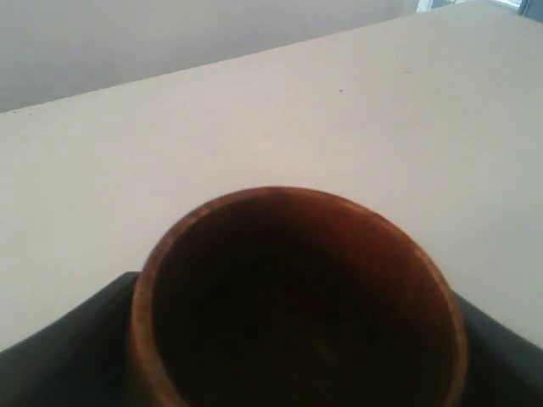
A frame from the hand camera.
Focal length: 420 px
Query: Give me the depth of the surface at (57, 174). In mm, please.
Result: about 283 mm
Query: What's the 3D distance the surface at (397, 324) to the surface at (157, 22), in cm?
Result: about 37.4 cm
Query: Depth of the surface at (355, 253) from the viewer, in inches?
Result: about 4.3 in
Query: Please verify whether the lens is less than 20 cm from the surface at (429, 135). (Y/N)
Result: N
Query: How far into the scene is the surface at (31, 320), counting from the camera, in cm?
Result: about 20.3 cm
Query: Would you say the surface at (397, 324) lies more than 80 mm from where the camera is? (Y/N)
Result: Y
